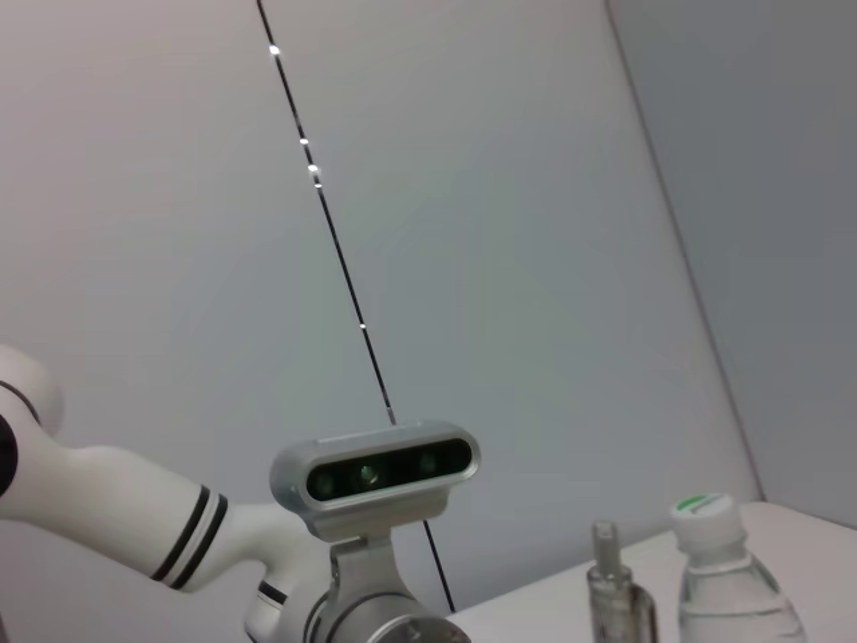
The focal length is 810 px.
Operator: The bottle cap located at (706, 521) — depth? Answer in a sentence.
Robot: Relative to the camera, the bottle cap located at (706, 521) sits at a depth of 383 millimetres.
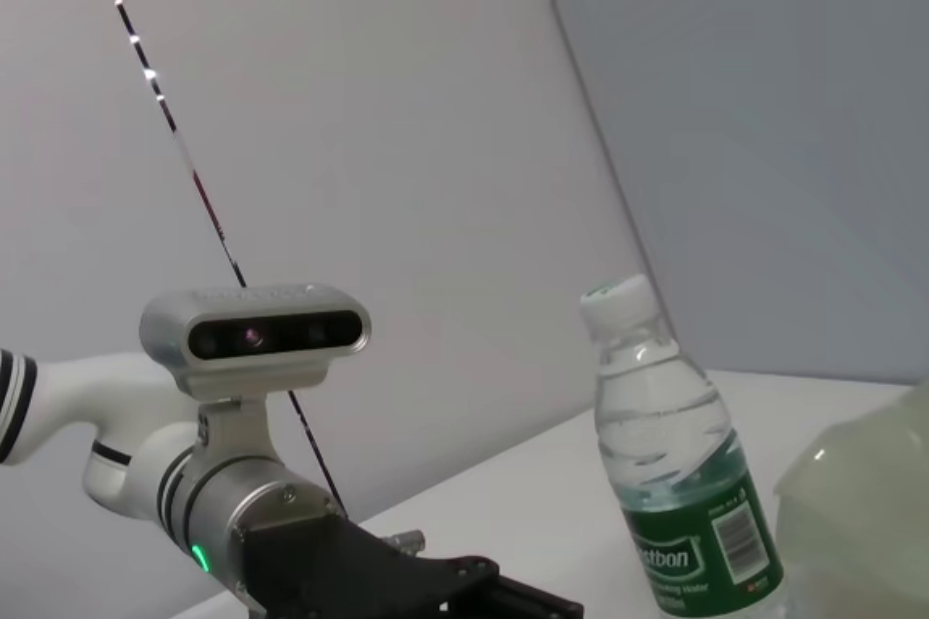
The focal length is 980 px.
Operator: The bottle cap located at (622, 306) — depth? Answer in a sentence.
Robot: Relative to the camera, the bottle cap located at (622, 306) sits at a depth of 419 millimetres.
